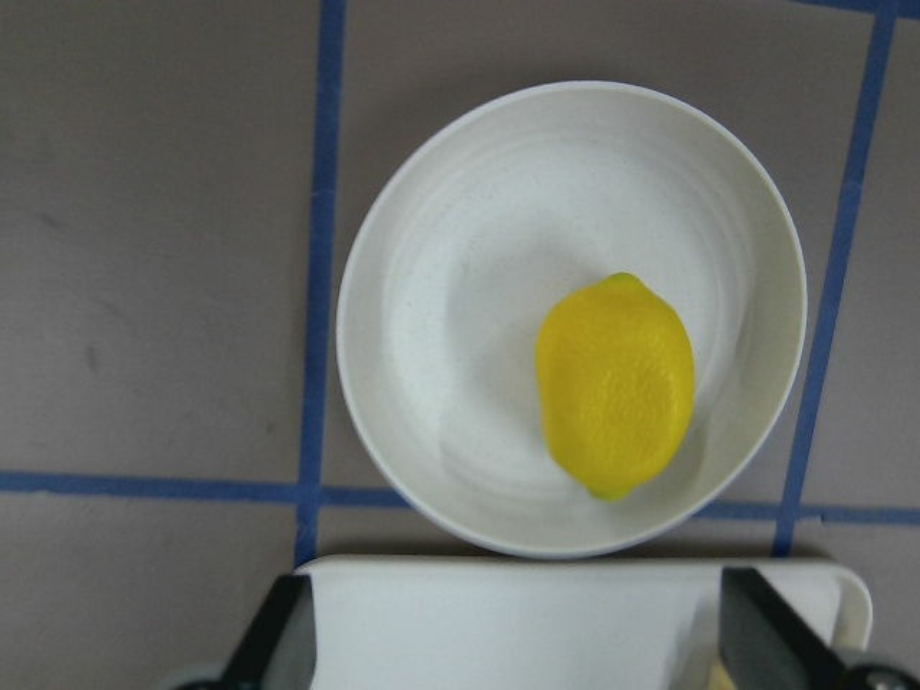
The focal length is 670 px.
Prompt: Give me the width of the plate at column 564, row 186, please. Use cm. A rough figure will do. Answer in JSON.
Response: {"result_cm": 20}

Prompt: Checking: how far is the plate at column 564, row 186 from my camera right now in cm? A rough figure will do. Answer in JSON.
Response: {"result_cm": 28}

